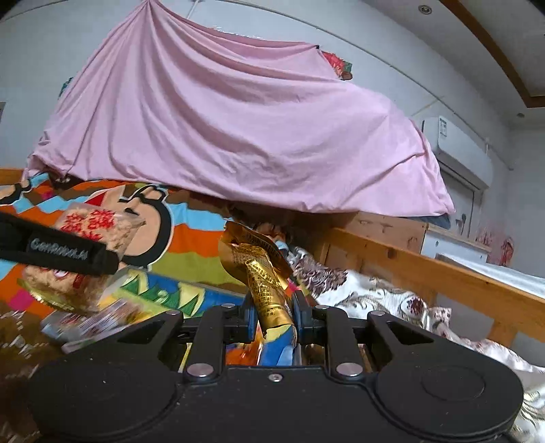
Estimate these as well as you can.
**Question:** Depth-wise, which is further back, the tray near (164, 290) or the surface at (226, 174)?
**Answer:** the surface at (226, 174)

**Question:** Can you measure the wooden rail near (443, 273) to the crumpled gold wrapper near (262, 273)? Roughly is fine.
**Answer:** about 406 mm

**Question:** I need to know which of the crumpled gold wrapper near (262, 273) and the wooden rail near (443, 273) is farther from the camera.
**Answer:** the wooden rail

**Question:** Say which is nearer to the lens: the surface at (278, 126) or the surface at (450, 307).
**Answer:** the surface at (450, 307)

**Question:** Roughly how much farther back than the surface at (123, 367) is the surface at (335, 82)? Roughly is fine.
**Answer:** about 711 mm

